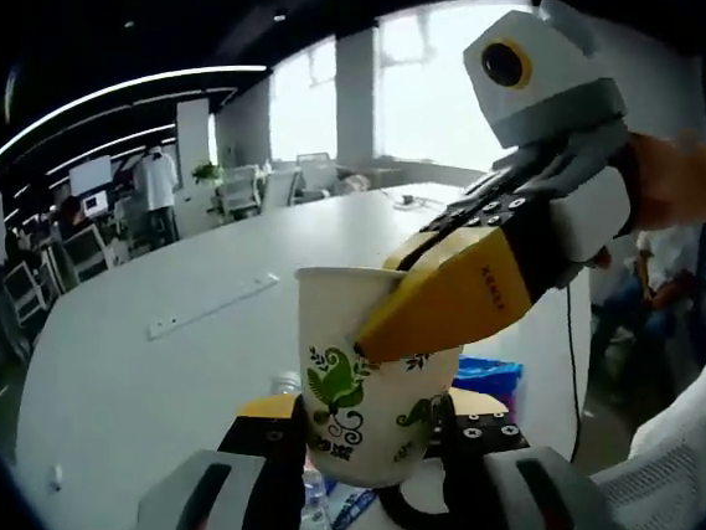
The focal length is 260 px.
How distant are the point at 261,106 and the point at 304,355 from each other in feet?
16.723

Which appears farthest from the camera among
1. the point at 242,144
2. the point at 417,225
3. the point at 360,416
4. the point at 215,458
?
the point at 242,144

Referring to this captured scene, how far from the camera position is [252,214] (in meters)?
3.129

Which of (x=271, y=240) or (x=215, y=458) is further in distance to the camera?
(x=271, y=240)

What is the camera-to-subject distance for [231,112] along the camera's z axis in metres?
4.668

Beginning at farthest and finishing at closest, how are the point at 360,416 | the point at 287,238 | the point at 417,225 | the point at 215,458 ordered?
the point at 417,225 → the point at 287,238 → the point at 360,416 → the point at 215,458

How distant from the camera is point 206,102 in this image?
13.615 feet

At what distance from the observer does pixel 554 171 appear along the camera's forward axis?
6.8cm

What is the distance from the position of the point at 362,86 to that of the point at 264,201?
1.944m

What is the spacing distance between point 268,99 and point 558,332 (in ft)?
15.994

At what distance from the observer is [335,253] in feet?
2.148

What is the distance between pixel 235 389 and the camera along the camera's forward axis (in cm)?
28.1

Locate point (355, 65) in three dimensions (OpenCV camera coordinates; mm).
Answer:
(-5, -2303, 2388)

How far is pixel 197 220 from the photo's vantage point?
269.9 centimetres

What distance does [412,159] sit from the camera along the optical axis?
2458 mm

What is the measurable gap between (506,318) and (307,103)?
3.971m

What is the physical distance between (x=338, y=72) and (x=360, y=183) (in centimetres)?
171.7

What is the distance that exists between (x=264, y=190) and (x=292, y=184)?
34.4cm

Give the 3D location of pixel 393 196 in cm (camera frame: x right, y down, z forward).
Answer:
(21.0, -35.6, 132.6)

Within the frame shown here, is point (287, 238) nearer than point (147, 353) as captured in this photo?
No

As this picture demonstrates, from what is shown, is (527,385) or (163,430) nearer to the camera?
(163,430)

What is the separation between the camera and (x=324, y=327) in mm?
81

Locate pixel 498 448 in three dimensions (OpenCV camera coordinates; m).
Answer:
(0.043, 0.055, 0.056)
